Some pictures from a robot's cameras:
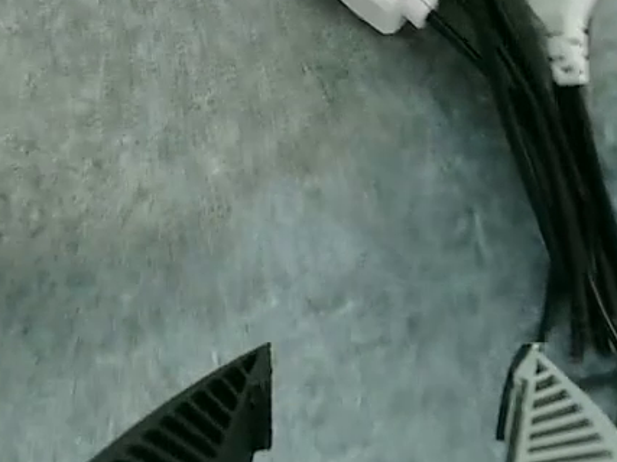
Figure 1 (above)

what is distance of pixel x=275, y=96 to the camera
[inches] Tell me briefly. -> Around 9.1 inches.
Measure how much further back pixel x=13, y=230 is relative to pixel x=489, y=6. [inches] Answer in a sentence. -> My estimate is 1.4 inches.
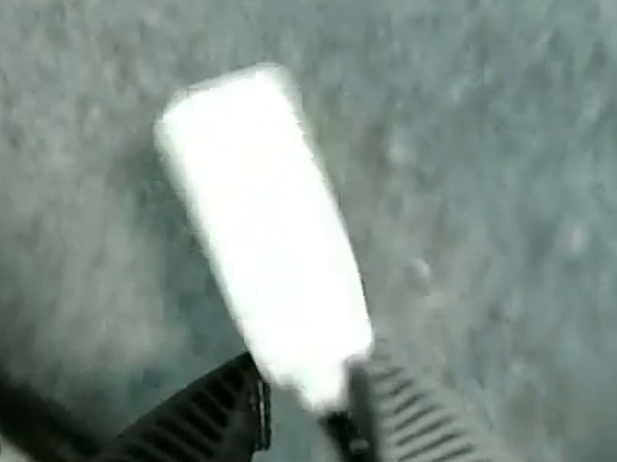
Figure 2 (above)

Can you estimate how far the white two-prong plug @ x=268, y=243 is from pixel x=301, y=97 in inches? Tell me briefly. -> Estimated: 1.4 inches.
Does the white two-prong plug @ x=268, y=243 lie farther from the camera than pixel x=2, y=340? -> no
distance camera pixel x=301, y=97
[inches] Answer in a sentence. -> I'd say 5.0 inches.
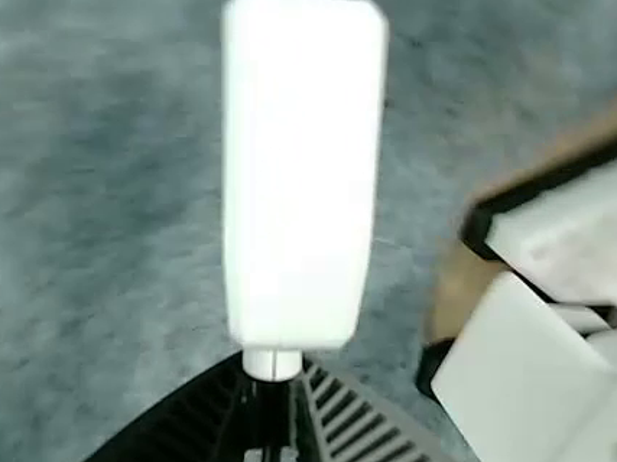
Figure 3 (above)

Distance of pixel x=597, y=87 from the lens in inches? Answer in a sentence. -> The camera is 7.2 inches from pixel x=597, y=87.
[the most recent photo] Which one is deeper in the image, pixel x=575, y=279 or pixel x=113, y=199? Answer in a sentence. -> Pixel x=575, y=279 sits farther back.
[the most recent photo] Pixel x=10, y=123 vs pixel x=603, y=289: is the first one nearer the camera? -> yes
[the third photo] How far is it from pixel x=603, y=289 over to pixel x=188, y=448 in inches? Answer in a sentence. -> It comes to 5.7 inches.
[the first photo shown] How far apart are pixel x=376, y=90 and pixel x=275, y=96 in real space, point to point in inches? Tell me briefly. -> 1.4 inches or so.
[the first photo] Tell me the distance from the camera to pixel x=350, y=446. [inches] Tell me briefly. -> Close to 8.8 inches.
